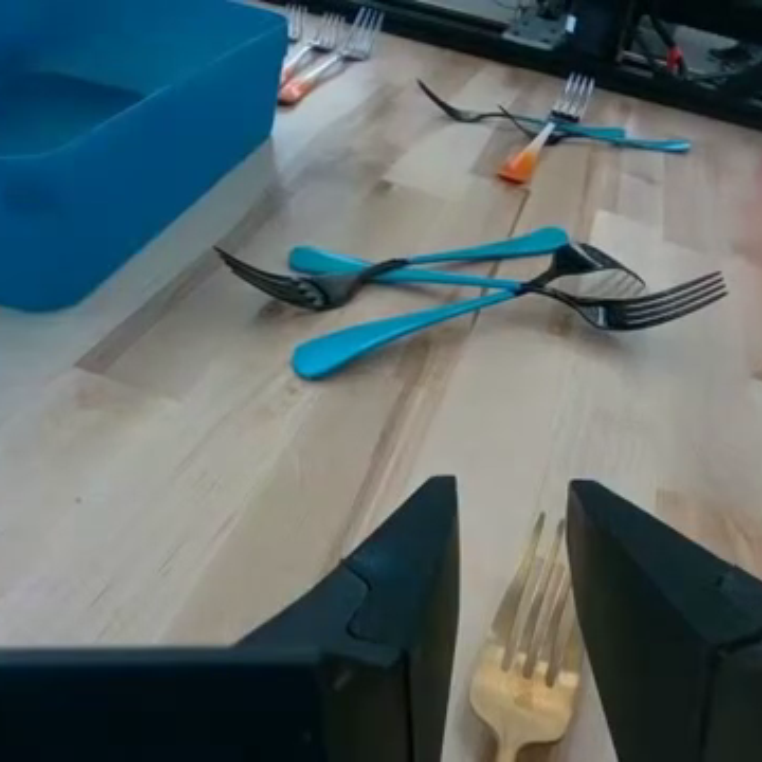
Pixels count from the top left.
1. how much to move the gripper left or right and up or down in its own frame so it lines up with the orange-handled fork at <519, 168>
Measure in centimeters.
3.3 cm to the right, then 3.7 cm up.
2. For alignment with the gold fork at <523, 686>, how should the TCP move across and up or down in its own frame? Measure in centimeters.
0.9 cm to the right, then 8.2 cm down.
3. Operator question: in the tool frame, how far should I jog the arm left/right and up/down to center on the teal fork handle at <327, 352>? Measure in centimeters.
6.1 cm to the left, then 2.5 cm down.
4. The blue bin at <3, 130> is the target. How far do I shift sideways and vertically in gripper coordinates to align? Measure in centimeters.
26.6 cm to the left, then 6.1 cm up.
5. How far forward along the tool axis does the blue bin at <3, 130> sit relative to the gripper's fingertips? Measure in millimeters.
313 mm.
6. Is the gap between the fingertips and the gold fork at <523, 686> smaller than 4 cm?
No.
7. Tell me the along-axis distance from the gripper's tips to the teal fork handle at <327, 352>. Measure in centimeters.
16.6 cm.
